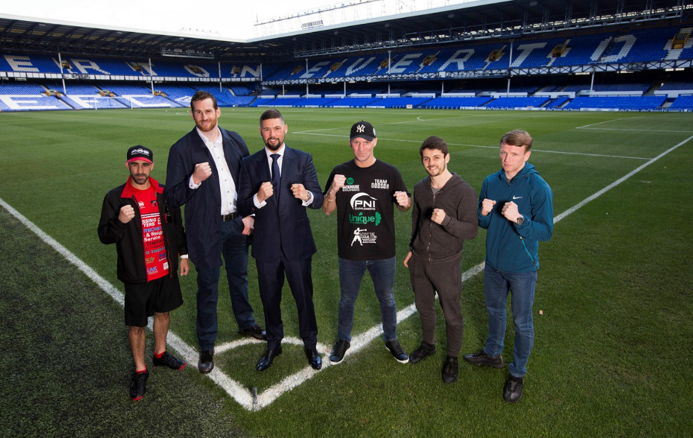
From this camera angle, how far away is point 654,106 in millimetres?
39561

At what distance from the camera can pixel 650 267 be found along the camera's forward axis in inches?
235

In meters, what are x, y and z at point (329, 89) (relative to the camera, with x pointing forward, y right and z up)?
(75.33, -3.05, 23.07)

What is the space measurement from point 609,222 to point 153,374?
803 centimetres

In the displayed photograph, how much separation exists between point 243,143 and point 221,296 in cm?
212

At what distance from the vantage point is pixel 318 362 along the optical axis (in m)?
3.85

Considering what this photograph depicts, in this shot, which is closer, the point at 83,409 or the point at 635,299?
the point at 83,409

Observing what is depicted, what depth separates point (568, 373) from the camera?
3.74 m

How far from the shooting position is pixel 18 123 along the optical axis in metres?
30.5

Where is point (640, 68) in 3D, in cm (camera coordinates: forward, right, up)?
(4357, 3017, 1545)

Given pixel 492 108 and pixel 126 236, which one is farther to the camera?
pixel 492 108

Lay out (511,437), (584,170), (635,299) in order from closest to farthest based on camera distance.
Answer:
1. (511,437)
2. (635,299)
3. (584,170)

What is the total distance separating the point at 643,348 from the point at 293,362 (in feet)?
11.0

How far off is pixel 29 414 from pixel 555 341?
4.69m

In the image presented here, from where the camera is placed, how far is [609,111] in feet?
129

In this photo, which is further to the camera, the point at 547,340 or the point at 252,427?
the point at 547,340

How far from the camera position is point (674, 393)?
346cm

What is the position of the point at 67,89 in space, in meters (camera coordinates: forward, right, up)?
(62.24, -41.43, 19.17)

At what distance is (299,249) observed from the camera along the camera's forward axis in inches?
149

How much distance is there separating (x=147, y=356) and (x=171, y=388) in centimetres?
65

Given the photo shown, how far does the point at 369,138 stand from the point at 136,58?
81.6 metres

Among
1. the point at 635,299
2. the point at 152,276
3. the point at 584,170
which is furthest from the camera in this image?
the point at 584,170

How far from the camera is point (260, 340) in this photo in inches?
172
